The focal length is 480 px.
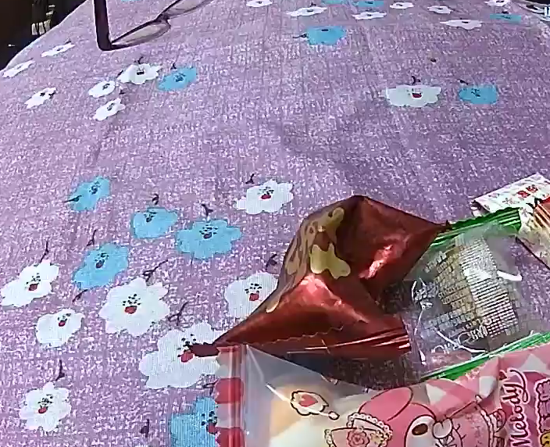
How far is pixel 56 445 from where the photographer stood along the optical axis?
11.9 centimetres

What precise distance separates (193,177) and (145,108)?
0.076 metres

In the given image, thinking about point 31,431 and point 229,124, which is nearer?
point 31,431

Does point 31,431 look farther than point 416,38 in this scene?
No

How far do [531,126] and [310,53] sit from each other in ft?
0.421

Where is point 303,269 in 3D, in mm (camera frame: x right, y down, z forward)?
(7, 11, 111)

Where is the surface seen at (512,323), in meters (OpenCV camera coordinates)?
(0.059, 0.024, 0.107)

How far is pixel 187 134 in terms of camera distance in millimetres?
218

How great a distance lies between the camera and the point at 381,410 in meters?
0.091

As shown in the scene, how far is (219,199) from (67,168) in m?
0.092

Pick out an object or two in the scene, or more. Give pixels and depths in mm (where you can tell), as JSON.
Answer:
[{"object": "clear green-edged wrapper", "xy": [469, 288]}, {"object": "crumpled brown foil wrapper", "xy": [337, 280], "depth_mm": 107}, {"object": "purple flowered tablecloth", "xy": [305, 100], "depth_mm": 224}]

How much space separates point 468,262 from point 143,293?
0.335 feet

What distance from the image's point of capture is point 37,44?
0.373 metres

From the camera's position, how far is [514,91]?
21.3 cm

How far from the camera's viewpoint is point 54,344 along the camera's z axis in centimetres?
14.6

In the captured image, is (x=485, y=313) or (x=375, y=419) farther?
(x=485, y=313)

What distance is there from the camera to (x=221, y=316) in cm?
14.3

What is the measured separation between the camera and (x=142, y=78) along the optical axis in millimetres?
272
